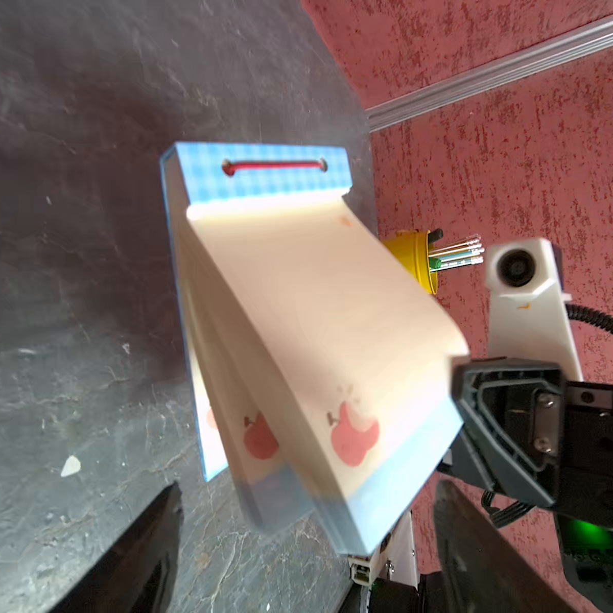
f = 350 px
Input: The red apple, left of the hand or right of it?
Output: right
